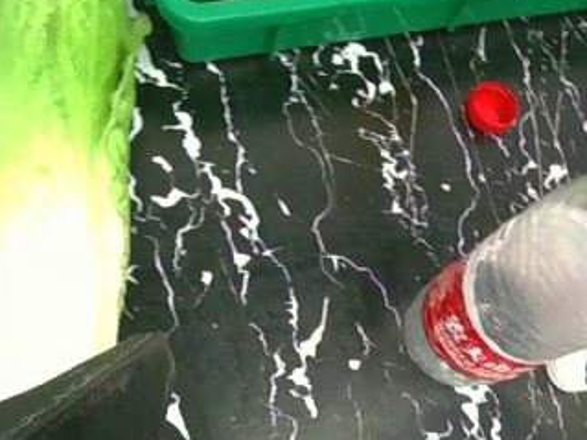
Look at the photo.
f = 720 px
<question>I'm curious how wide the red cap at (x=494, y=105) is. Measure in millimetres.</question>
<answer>34 mm.</answer>
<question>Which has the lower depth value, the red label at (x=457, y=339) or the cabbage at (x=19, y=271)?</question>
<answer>The cabbage.</answer>
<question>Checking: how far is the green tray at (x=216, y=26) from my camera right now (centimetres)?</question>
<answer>35.8 cm.</answer>
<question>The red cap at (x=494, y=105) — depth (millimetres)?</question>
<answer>468 mm.</answer>
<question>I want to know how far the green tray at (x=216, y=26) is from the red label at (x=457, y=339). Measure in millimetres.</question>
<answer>195 mm.</answer>
